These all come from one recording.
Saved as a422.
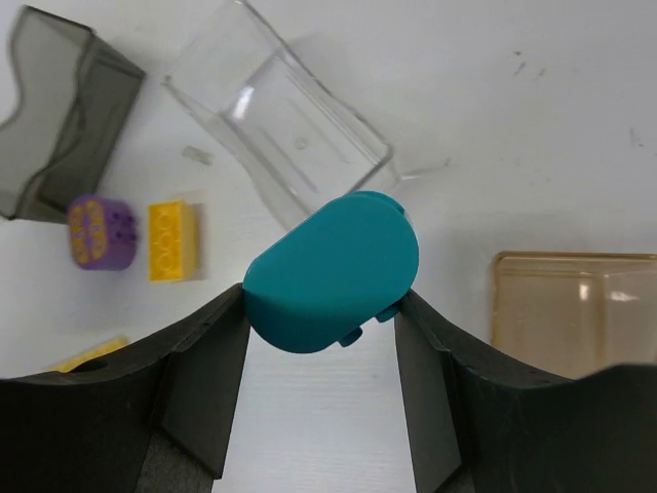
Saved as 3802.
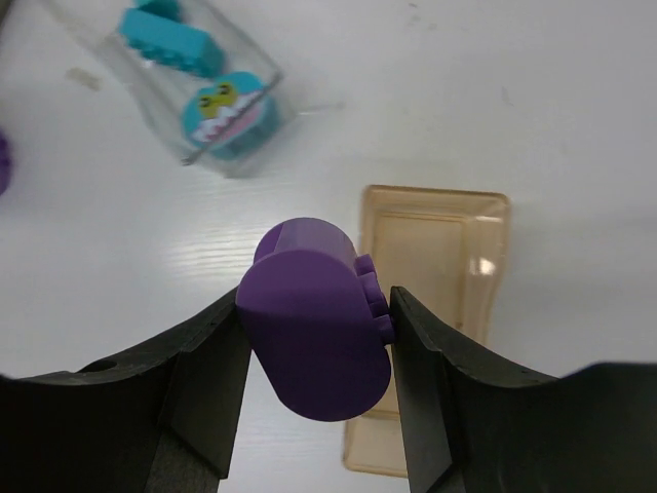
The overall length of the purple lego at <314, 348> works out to 0.07 m.
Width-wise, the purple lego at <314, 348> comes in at 0.04 m.
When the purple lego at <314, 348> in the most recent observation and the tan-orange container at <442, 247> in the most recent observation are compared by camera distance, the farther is the tan-orange container.
